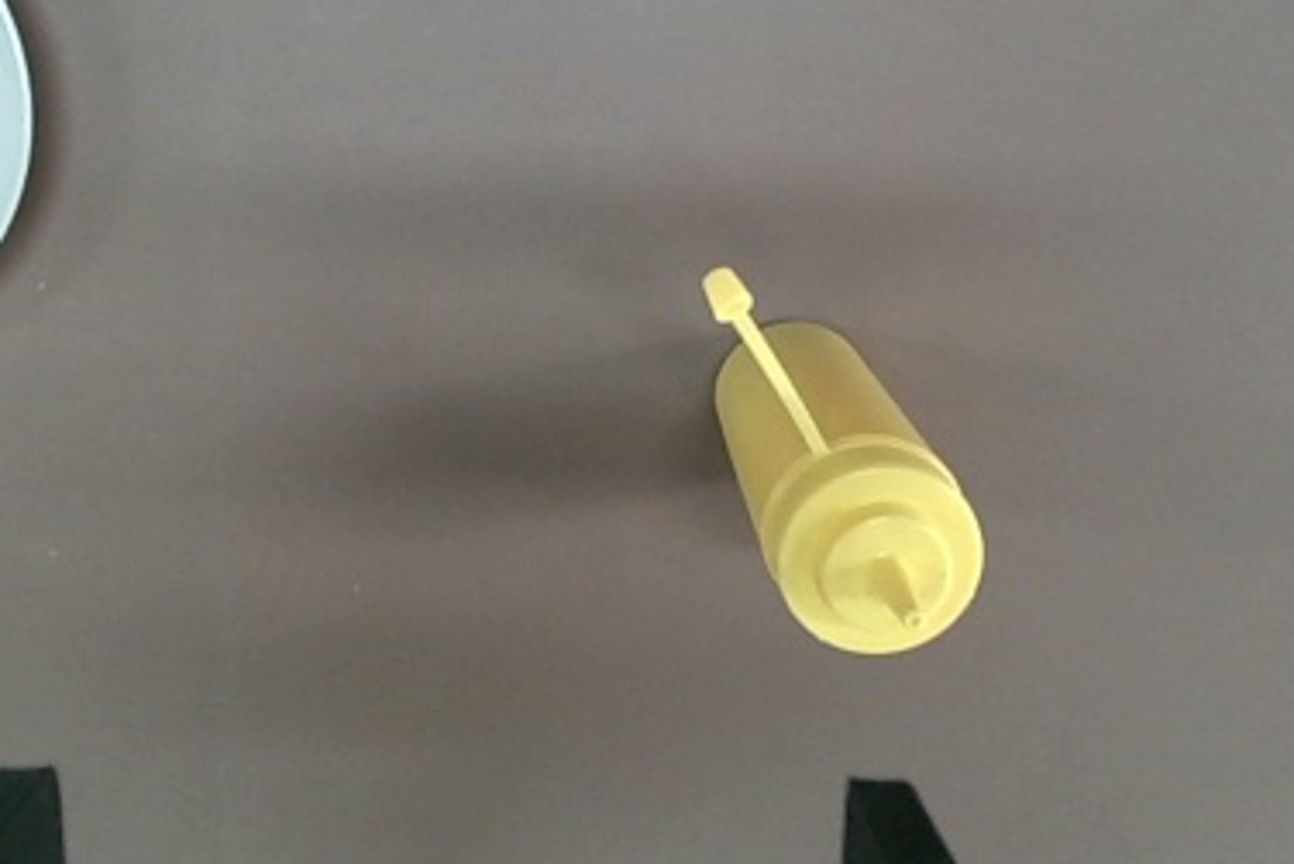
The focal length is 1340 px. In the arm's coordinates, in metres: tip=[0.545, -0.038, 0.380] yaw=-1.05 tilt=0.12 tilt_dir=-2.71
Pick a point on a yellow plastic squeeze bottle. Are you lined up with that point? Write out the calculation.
Yellow plastic squeeze bottle: at (868, 528)
Where the gripper would land: (524, 256)
Offset right in the image ≈ 0.102 m
Offset up in the image ≈ -0.050 m
Image right, in the arm's axes = (cos(yaw), sin(yaw)) = (cos(-1.05), sin(-1.05)) = (0.498, -0.867)
Image up, in the arm's axes = (-sin(yaw), cos(yaw)) = (0.867, 0.498)
Move = offset right × image right + offset up × image up = 0.102 × (0.498, -0.867) + (-0.050) × (0.867, 0.498) = (0.007, -0.113) m
New position = tip + move = (0.545, -0.038) + (0.007, -0.113) = (0.552, -0.151) m
Distance to move = √(0.007² + (-0.113)²) = 0.113 m
Lined up (within 0.02 m)? 0.113 ≥ 0.02, so no
